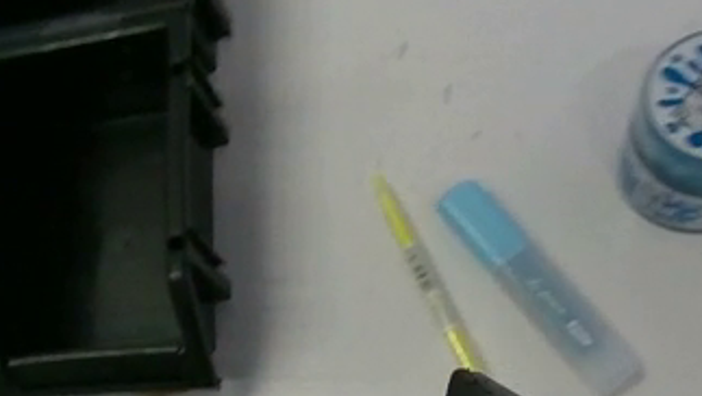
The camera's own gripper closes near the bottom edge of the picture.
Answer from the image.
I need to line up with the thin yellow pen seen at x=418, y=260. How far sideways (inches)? 3.8 inches to the right.
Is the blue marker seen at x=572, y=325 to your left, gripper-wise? No.
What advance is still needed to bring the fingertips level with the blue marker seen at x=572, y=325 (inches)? 5.9 inches.
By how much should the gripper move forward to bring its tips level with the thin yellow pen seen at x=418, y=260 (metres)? 0.196 metres.
